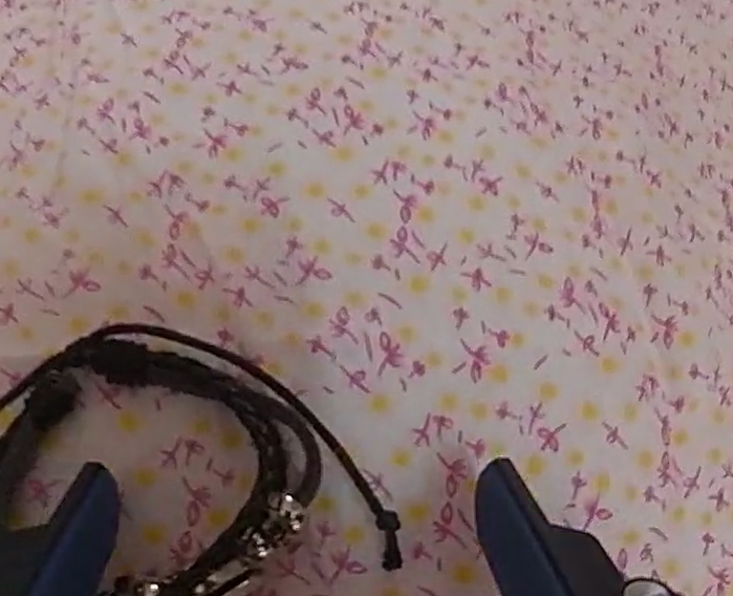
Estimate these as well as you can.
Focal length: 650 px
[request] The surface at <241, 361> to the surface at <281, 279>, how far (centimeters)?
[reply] roughly 2.4 cm
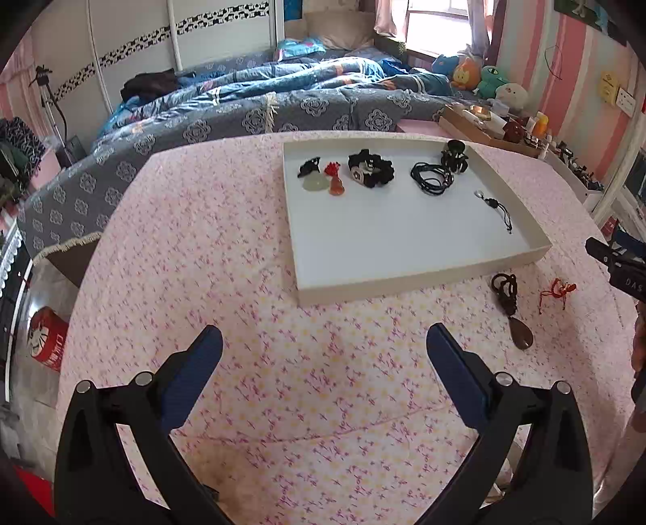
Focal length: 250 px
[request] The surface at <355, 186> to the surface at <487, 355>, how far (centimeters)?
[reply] roughly 25.4 cm
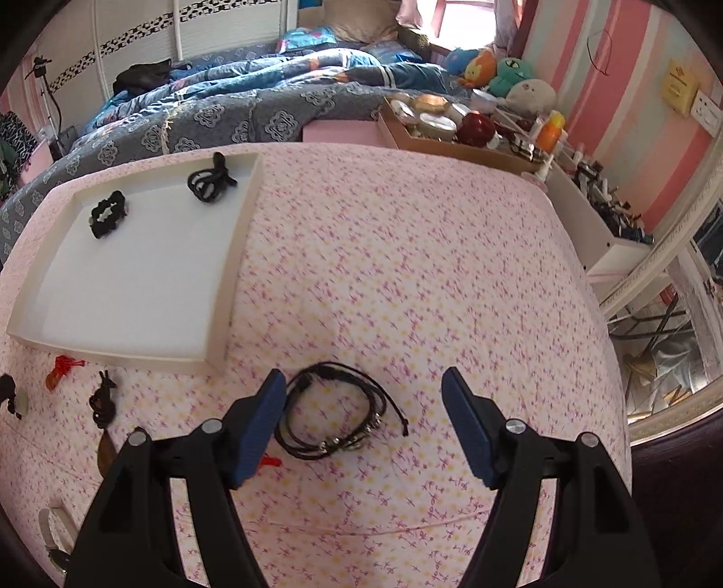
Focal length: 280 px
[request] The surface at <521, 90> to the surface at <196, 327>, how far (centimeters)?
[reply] roughly 102.5 cm
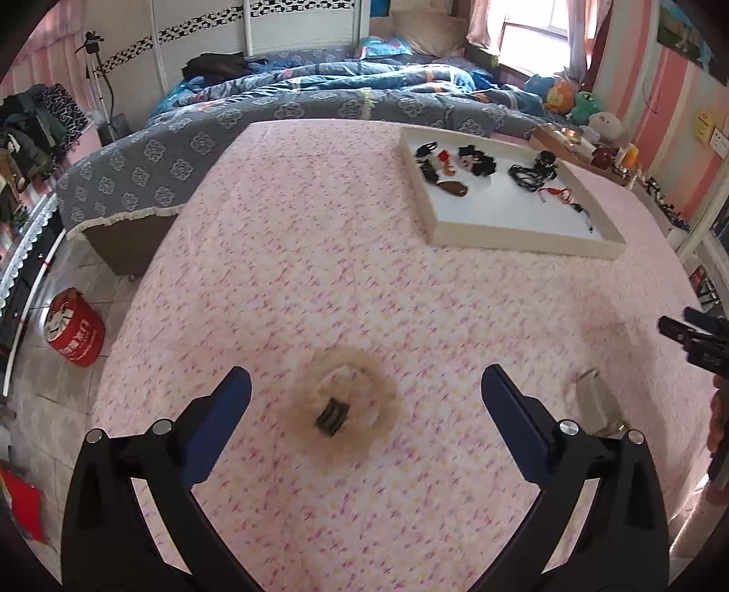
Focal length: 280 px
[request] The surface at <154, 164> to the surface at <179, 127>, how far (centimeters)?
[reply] roughly 15.9 cm
